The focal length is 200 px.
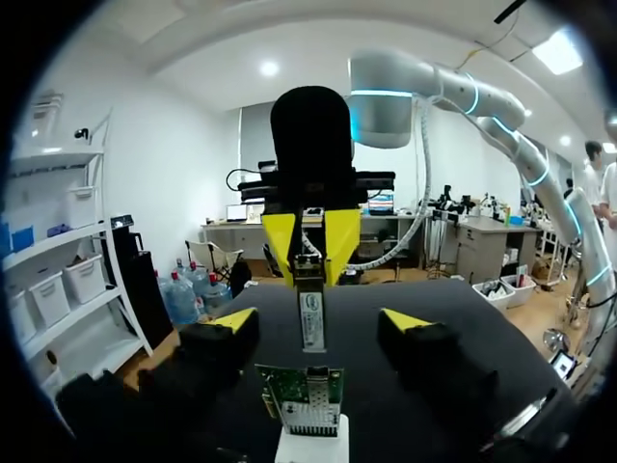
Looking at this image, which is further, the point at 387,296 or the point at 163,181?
the point at 163,181

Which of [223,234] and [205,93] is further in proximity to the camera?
[223,234]

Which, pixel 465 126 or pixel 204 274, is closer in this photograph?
pixel 204 274

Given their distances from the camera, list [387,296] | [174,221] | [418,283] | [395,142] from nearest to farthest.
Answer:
[395,142] → [387,296] → [418,283] → [174,221]

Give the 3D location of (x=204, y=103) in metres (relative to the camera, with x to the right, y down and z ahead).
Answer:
(-1.607, -1.878, 2.095)

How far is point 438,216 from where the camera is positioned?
6.791ft

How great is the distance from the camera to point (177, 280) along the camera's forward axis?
1388mm

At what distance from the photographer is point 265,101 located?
255.1 centimetres

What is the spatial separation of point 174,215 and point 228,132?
178.5 centimetres

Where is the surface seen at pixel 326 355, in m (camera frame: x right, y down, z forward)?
(0.015, 0.207, 0.307)

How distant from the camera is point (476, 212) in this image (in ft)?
7.177

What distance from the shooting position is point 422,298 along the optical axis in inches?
18.01

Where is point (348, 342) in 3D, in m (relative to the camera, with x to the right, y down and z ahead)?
(0.057, 0.199, 0.337)

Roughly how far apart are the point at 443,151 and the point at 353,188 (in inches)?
129.17

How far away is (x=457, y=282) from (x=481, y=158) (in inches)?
129.14

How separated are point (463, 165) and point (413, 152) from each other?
898 mm

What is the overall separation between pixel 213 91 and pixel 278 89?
883 millimetres

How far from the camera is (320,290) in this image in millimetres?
99

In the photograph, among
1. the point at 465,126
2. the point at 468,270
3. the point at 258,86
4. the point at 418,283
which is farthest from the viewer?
the point at 465,126

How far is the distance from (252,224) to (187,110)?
69.29 inches

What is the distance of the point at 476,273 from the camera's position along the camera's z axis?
1.412m

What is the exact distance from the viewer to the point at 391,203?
254.3 centimetres

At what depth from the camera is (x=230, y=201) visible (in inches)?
120.72
